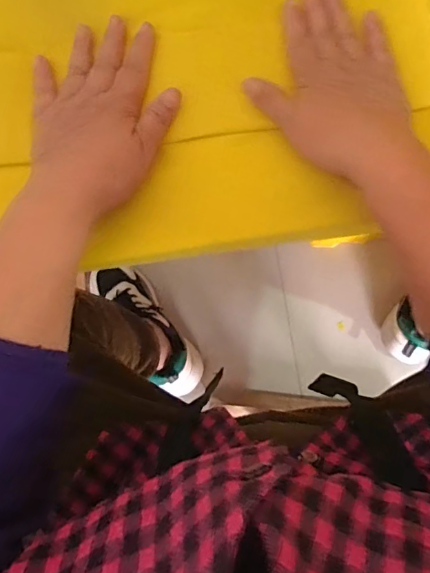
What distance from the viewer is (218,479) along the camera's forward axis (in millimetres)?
232

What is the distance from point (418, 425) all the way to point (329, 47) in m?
0.307

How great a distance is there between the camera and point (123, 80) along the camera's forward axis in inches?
13.42

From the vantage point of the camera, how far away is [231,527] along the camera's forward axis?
0.638ft

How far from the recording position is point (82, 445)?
1.330 ft

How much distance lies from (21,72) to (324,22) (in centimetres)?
24.5

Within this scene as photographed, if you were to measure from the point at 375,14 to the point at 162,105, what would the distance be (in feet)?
0.593

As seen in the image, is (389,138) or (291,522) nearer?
(291,522)

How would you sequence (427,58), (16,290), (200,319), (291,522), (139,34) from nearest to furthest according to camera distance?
(291,522) → (16,290) → (427,58) → (139,34) → (200,319)

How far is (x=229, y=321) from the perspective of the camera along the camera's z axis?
0.821 meters

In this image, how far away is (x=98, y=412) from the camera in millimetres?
415

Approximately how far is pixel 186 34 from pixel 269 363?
0.586 metres

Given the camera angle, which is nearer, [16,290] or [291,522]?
[291,522]

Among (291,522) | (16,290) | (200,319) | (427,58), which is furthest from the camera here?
(200,319)

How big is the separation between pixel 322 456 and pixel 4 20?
41.1 cm

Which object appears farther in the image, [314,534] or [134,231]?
[134,231]

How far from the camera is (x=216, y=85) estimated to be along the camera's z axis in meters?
0.340

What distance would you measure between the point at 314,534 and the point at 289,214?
20.1cm

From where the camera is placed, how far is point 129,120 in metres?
0.323

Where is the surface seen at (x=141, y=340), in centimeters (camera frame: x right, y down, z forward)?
(-9.5, 6.8, 63.6)

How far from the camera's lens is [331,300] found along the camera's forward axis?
2.611 feet

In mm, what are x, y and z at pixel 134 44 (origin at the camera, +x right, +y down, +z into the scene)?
(-64, -191, 347)

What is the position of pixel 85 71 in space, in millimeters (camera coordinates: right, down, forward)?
(-100, -167, 347)
